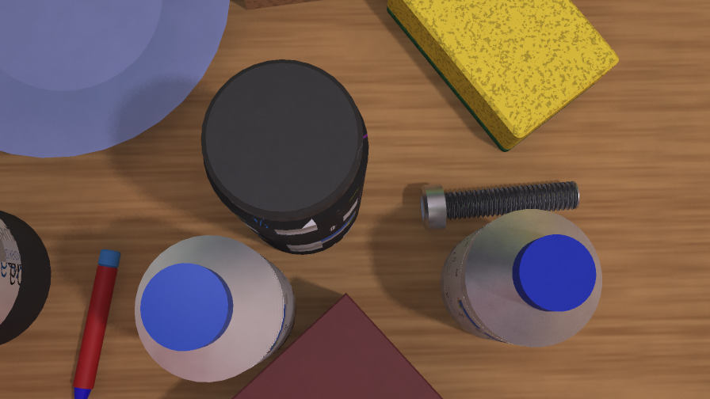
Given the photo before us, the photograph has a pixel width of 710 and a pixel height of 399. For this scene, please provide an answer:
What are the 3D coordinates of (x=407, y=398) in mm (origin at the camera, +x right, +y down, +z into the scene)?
(24, 91, 359)

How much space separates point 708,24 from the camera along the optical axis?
452 mm

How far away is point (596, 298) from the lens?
1.107ft

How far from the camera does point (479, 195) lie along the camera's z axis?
1.371 ft

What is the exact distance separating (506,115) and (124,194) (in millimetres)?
212

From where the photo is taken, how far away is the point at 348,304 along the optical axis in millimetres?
365

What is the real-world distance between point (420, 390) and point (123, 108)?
0.716 ft

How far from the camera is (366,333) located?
36.3 centimetres

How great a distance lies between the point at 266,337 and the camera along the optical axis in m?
0.31

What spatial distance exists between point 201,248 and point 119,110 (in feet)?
0.50

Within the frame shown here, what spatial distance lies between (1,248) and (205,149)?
14.6 centimetres

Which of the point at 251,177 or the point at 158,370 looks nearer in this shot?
the point at 251,177

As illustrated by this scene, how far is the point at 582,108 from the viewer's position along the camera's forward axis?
0.44 metres

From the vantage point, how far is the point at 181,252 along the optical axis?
0.31m

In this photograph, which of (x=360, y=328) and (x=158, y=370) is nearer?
(x=360, y=328)

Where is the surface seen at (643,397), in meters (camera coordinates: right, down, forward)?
(0.155, 0.107, 0.421)

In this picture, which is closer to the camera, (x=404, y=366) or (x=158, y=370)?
(x=404, y=366)

